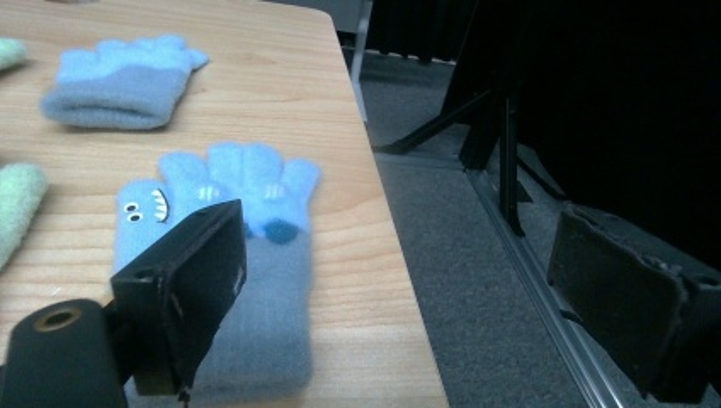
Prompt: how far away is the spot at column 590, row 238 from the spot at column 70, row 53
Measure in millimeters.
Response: 314 millimetres

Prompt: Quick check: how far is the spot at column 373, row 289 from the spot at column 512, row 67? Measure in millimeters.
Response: 1144 millimetres

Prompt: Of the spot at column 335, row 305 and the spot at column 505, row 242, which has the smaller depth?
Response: The spot at column 335, row 305

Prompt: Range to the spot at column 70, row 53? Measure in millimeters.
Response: 246 millimetres

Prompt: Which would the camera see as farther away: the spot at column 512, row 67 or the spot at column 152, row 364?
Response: The spot at column 512, row 67

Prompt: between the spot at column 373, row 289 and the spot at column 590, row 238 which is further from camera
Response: The spot at column 373, row 289

